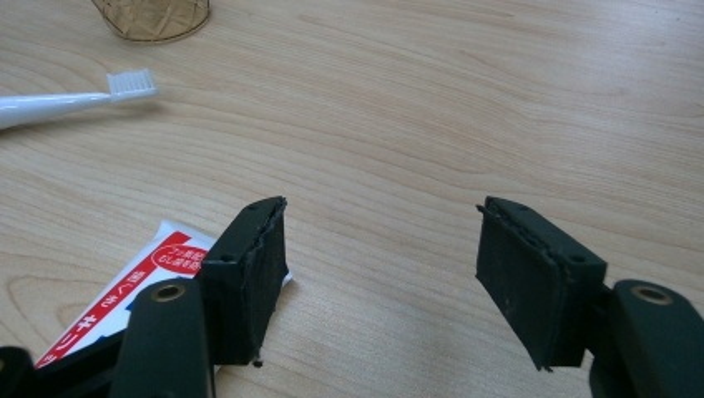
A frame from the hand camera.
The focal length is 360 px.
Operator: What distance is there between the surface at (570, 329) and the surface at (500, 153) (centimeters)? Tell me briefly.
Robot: The distance is about 12.8 cm.
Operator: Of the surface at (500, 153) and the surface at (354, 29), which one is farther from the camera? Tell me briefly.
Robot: The surface at (354, 29), by depth.
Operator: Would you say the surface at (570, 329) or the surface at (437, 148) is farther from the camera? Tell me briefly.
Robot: The surface at (437, 148), I'd say.
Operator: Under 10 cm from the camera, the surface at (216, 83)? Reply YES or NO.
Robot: NO.
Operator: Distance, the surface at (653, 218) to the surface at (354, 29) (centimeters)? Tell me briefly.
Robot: It comes to 20.3 cm.
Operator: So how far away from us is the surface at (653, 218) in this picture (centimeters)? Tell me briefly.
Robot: The camera is 16.1 cm from the surface at (653, 218).
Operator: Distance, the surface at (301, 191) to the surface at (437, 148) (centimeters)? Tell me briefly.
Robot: Best guess: 7.3 cm.
